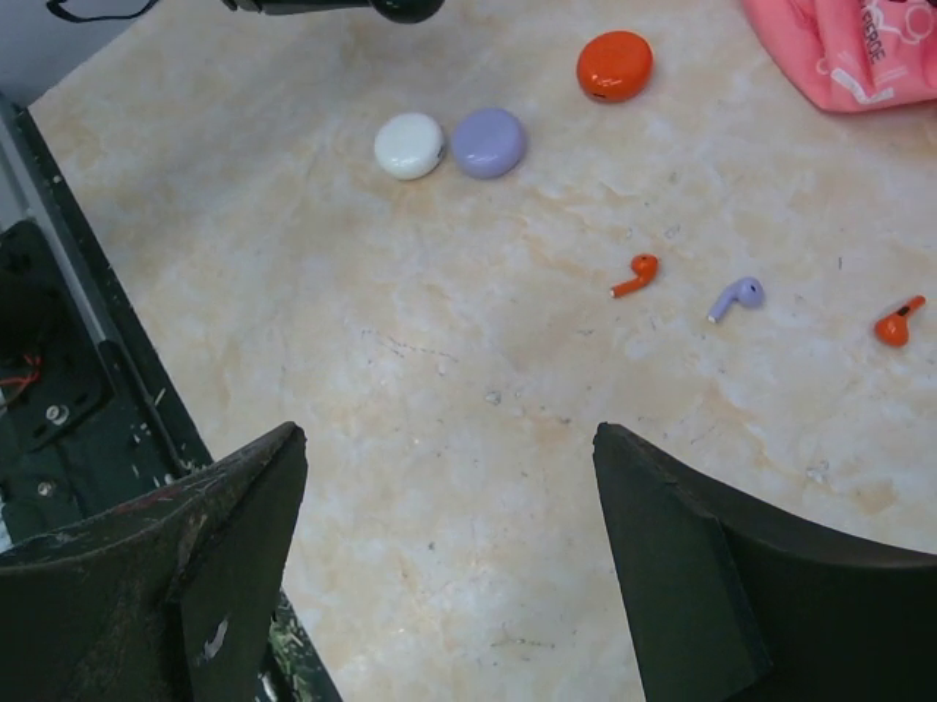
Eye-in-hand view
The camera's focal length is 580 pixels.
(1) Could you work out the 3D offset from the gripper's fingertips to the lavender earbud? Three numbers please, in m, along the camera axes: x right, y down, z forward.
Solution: (0.156, -0.055, 0.163)
